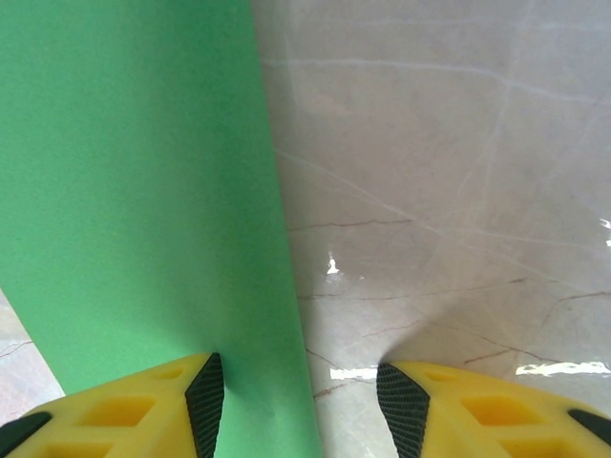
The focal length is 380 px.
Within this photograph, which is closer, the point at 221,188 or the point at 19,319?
the point at 221,188

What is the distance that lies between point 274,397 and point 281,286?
3.7 centimetres

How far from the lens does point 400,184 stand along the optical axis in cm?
6.3

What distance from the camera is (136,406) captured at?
72 millimetres

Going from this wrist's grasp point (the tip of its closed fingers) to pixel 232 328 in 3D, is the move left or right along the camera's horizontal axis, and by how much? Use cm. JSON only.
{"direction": "left", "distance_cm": 1.8}

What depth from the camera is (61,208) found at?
0.282ft

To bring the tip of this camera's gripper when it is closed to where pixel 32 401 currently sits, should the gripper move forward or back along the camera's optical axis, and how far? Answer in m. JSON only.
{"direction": "forward", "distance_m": 0.042}

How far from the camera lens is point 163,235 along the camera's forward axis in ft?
0.267

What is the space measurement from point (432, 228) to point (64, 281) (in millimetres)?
92

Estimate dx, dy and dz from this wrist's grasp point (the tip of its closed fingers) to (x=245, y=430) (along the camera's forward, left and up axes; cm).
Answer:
(1.5, 1.7, -2.3)

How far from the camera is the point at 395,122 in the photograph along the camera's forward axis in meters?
0.059

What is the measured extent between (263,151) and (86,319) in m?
0.075

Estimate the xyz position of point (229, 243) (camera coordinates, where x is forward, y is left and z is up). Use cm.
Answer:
(7.8, 1.5, -0.3)

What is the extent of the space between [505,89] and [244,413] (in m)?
0.099

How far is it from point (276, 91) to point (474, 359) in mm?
66

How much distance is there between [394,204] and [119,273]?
6.7 cm

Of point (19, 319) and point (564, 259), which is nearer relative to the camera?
point (564, 259)

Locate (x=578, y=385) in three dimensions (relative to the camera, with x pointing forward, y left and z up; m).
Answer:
(0.075, -0.056, -0.032)

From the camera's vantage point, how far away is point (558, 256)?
63 millimetres

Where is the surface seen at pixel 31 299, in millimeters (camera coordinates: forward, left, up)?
(105, 76, -20)

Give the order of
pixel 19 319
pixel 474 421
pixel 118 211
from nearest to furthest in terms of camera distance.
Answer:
pixel 474 421, pixel 118 211, pixel 19 319

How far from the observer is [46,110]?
0.074 metres

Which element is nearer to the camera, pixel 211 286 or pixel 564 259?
pixel 564 259

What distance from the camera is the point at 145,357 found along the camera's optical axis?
0.104 metres

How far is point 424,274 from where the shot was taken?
0.232ft

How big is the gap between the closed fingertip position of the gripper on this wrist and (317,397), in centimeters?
0.9

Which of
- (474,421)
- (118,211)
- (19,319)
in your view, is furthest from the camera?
(19,319)
